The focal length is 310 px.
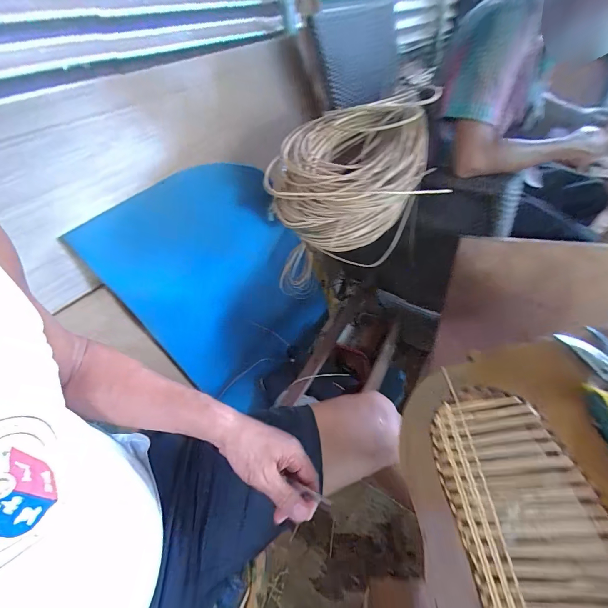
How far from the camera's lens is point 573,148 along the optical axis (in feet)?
2.00

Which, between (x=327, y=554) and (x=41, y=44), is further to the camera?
(x=327, y=554)

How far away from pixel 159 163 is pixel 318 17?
2.202ft

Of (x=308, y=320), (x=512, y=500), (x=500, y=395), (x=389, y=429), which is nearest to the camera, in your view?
(x=512, y=500)

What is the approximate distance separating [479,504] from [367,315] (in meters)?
0.77

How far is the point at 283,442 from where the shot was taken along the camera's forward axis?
37.9 cm

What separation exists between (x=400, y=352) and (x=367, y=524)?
0.52 meters

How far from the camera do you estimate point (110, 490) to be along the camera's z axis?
35.4 centimetres

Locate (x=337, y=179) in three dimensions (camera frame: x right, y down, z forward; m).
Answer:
(0.060, -0.219, 0.555)

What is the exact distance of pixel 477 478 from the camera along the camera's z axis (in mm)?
346

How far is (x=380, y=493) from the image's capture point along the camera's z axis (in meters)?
0.80

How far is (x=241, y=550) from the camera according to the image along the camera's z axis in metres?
0.42

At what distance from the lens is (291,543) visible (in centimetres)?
76.6

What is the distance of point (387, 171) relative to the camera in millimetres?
549

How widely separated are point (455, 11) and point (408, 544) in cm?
233.3

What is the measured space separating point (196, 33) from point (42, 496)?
3.151ft

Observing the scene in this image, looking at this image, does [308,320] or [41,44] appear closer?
[41,44]

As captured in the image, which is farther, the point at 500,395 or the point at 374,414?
the point at 374,414

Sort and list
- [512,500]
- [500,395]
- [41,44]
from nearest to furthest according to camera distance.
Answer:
[512,500]
[500,395]
[41,44]

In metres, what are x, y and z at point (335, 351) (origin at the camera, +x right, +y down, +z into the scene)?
(0.101, 0.151, 0.993)

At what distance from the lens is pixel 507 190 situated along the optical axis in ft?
1.98

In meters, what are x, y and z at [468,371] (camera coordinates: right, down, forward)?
(0.217, 0.089, 0.416)

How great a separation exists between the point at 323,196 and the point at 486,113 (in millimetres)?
428
